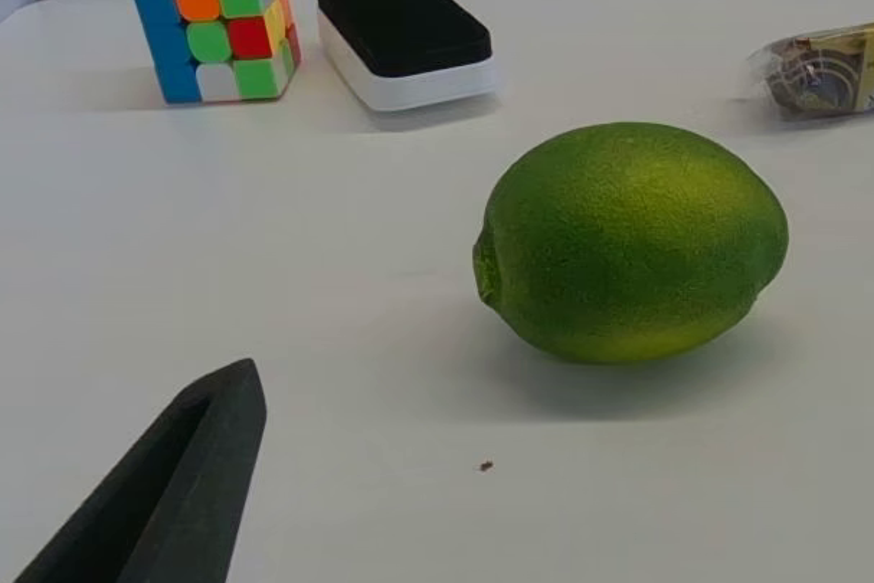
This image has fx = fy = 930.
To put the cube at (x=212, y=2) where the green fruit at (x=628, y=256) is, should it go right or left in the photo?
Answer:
right
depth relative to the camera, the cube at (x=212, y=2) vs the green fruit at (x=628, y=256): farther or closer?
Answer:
farther
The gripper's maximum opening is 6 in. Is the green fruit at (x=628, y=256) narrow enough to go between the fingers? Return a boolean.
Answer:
true
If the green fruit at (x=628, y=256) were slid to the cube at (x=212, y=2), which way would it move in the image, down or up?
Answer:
up
